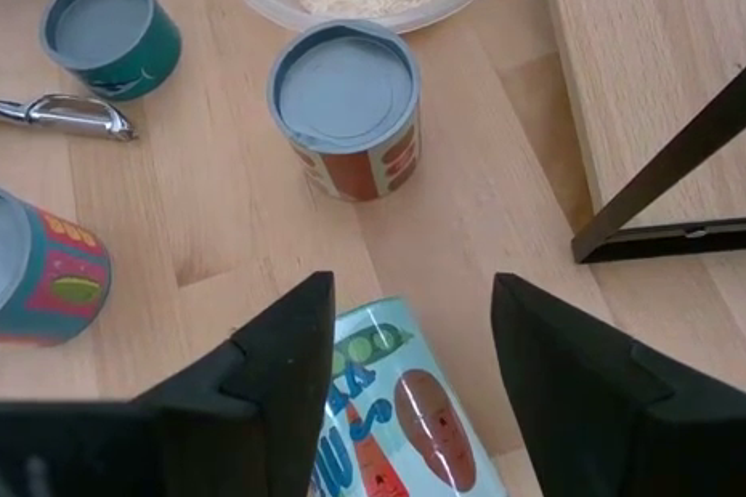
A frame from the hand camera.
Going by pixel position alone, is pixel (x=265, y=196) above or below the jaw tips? above
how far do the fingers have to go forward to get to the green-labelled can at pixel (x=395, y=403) 0.042 metres
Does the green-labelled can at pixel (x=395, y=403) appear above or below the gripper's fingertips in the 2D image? below
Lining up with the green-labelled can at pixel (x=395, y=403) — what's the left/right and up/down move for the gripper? left 0.002 metres; down 0.063 metres
